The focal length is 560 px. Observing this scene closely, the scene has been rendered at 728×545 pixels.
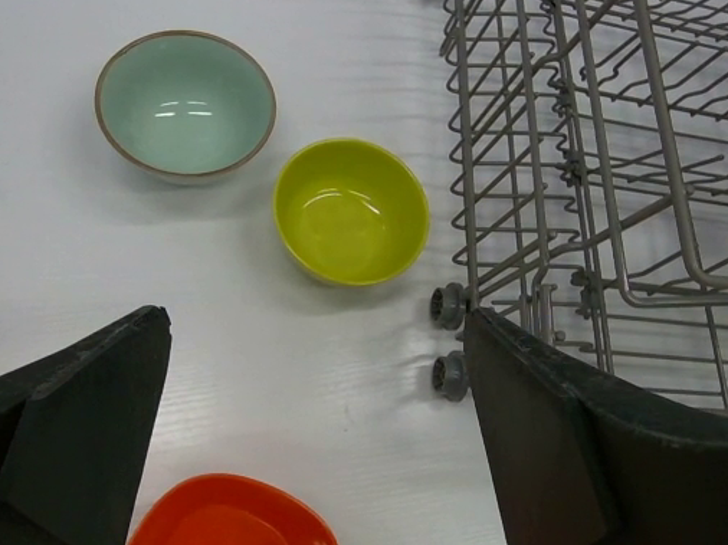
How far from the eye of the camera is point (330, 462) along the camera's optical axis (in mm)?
382

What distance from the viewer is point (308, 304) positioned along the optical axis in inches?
16.33

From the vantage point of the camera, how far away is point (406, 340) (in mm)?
426

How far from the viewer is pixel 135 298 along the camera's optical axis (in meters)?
0.38

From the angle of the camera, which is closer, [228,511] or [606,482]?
[606,482]

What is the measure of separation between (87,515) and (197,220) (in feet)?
1.09

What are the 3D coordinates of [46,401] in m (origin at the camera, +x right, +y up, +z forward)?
(-0.049, -0.020, 0.086)

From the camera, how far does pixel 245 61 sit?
0.40 meters

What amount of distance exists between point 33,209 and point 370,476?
29.9cm

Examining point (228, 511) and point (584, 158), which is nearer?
point (228, 511)

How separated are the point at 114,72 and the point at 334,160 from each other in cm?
16.5

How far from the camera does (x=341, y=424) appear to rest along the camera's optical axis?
0.39 m

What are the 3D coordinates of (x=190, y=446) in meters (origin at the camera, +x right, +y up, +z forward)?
(-0.112, -0.112, 0.362)

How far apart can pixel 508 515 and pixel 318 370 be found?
0.29 meters

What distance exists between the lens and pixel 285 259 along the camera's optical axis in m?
0.42

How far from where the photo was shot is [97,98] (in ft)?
1.17

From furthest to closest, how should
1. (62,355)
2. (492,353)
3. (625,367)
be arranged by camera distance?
(625,367), (492,353), (62,355)

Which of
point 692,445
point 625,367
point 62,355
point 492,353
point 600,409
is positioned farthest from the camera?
point 625,367

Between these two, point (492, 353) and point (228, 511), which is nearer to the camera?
point (492, 353)

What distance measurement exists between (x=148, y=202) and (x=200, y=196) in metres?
0.04

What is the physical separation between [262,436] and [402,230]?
0.586 feet

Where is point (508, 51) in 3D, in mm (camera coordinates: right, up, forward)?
(138, 213, 537)

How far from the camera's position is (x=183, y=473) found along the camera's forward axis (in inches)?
14.00
